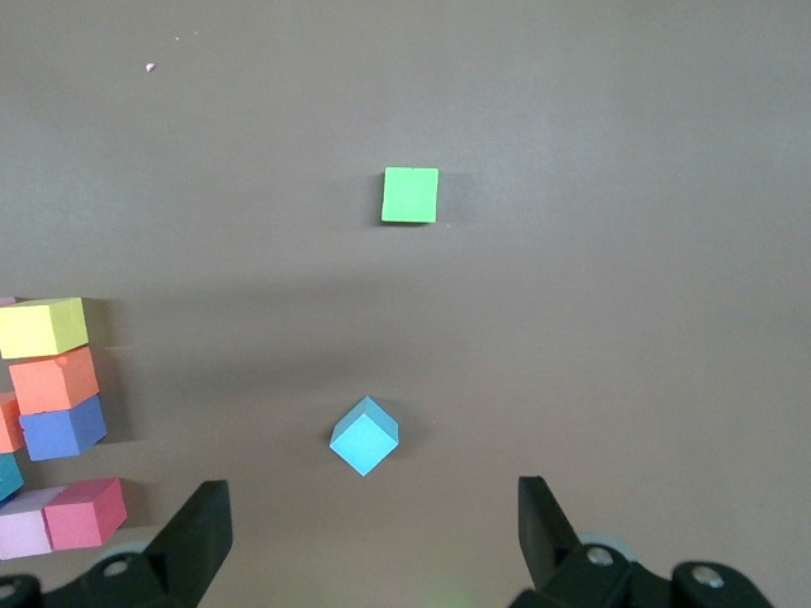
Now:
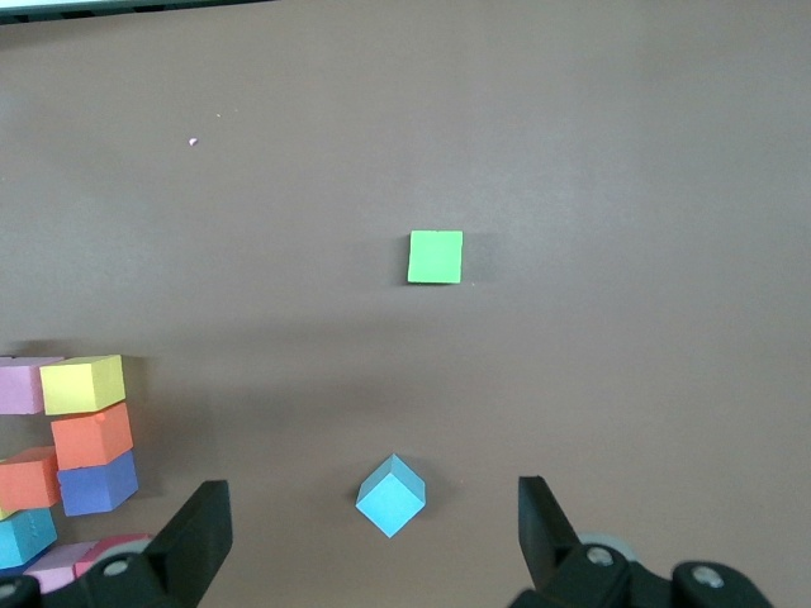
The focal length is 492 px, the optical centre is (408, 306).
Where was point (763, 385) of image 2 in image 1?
[725, 328]
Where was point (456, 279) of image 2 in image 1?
[431, 219]
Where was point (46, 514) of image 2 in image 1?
[10, 460]
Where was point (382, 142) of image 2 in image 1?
[354, 73]
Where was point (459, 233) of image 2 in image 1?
[435, 171]
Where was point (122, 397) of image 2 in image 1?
[85, 340]
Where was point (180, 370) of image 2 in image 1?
[145, 313]
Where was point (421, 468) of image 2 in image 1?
[394, 409]
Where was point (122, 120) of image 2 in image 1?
[67, 39]
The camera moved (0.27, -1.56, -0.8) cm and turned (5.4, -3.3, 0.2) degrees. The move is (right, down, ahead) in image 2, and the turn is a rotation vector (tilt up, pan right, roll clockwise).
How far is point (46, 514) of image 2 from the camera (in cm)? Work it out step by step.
Same point in image 1: (10, 460)
Lens distortion: small
Without the rotation = (10, 460) rotated by (-5.4, 3.3, -0.2) degrees = (43, 506)
Disparity in y = 506 - 514 = -8 px, too small to triangulate
Depth by eye ~ 65.0 cm
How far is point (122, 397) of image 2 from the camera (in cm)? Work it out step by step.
Same point in image 1: (85, 340)
Lens distortion: small
Without the rotation = (85, 340) rotated by (-5.4, 3.3, -0.2) degrees = (121, 386)
Disparity in y = 386 - 397 = -11 px
Pixels from centre = 386 - 306 = 80 px
Depth = (focal length * move down - pixels from centre * move ahead) / disparity = (492 * (-1.56) - 80 * (-0.8)) / (-11) = (-767.52 - (-64)) / (-11) = -703.52 / (-11) = 64.0 cm
